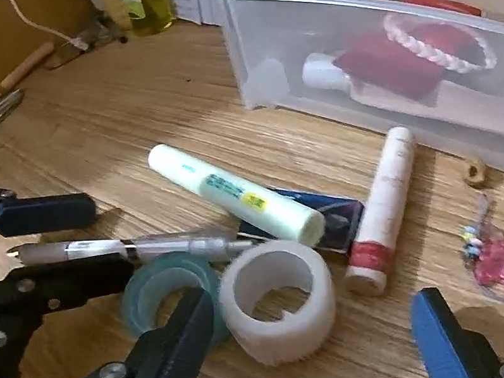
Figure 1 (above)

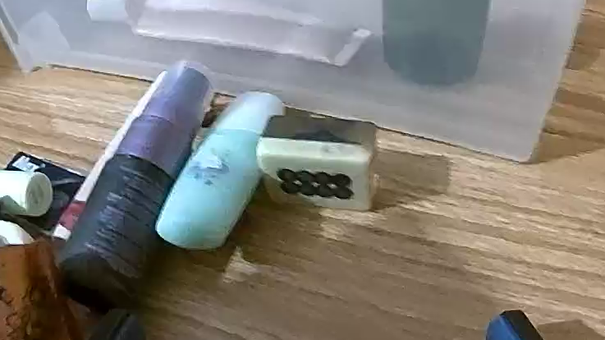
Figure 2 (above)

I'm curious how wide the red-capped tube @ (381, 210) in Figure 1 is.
0.016 m

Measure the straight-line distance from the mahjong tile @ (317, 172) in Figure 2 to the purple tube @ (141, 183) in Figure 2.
0.052 m

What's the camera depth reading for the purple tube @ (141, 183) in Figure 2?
0.143 m

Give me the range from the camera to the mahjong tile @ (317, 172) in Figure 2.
0.151 m

